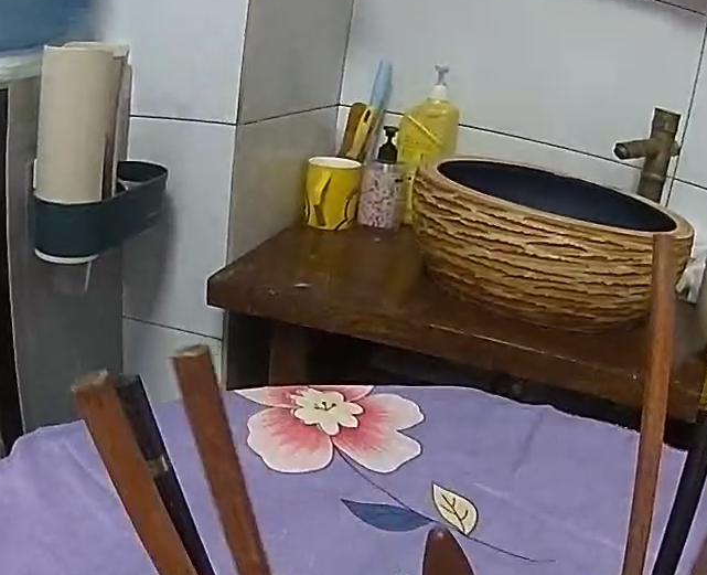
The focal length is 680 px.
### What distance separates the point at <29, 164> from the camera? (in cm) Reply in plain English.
The point at <29, 164> lies at roughly 66.6 centimeters from the camera.

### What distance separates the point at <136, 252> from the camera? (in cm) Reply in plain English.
The point at <136, 252> lies at roughly 91.6 centimeters from the camera.

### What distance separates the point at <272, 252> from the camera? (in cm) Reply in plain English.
The point at <272, 252> lies at roughly 93.4 centimeters from the camera.

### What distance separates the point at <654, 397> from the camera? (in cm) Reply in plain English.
The point at <654, 397> lies at roughly 18.7 centimeters from the camera.

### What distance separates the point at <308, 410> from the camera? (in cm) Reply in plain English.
The point at <308, 410> lies at roughly 54.2 centimeters from the camera.

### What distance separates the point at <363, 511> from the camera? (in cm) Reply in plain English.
The point at <363, 511> lies at roughly 43.5 centimeters from the camera.

